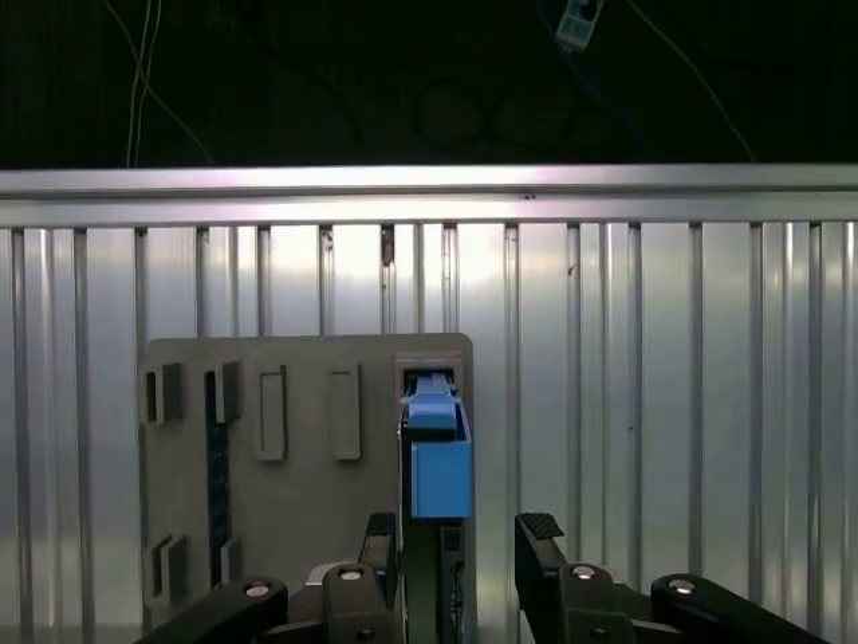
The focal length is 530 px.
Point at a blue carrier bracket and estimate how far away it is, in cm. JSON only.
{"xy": [436, 428], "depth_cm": 18.4}
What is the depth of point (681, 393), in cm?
34.6
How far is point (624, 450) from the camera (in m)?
0.346
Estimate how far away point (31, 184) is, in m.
0.339
